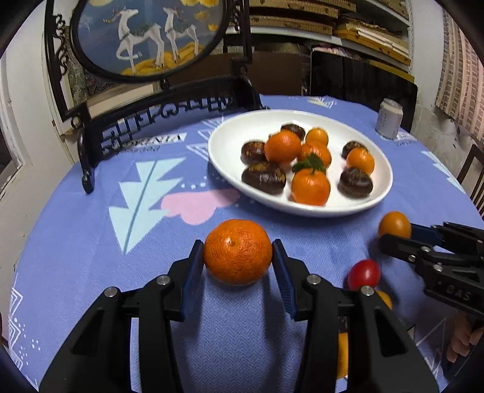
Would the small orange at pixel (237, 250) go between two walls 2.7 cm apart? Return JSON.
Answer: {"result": false}
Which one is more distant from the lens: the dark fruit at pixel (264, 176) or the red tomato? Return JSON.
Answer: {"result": "dark fruit"}
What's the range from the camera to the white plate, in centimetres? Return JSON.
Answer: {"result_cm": 27.0}
